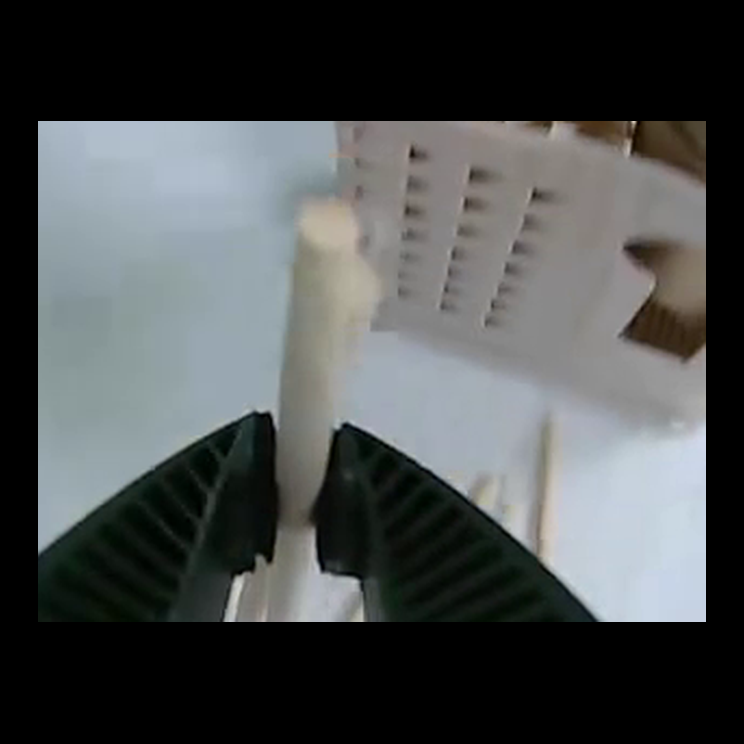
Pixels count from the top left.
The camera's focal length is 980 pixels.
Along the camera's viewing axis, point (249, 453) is 5.0 inches out.
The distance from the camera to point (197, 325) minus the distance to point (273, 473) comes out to 8.5 inches.
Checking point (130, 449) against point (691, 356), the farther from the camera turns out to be point (130, 449).
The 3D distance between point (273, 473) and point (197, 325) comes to 8.9 inches.
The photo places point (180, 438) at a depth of 13.4 inches.
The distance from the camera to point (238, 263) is 14.2 inches.
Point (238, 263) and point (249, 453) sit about 9.4 inches from each other.
